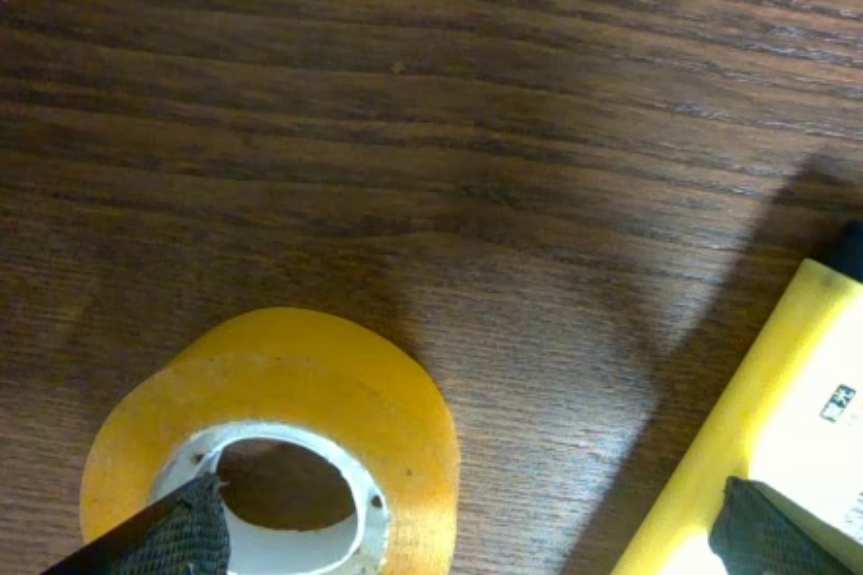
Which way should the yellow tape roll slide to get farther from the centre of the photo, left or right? left
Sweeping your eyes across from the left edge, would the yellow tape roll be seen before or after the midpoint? before
